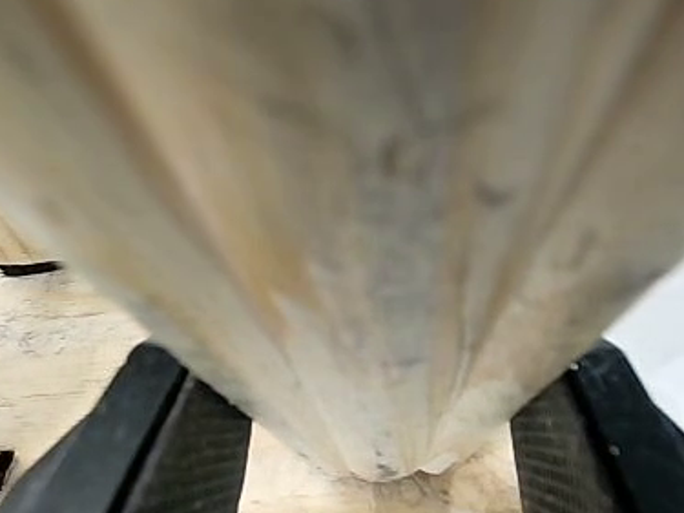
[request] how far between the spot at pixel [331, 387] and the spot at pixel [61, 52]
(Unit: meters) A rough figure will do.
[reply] ~0.04 m
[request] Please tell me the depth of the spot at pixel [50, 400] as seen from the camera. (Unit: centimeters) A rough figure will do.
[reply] The depth is 17 cm.
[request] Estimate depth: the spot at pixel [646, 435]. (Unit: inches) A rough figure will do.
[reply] 2 in.
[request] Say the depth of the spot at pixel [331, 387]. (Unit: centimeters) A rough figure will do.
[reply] Roughly 7 cm.
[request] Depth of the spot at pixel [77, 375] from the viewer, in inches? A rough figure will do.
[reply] It's about 7 in away.
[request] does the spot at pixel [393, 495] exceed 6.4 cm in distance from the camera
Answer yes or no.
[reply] Yes.
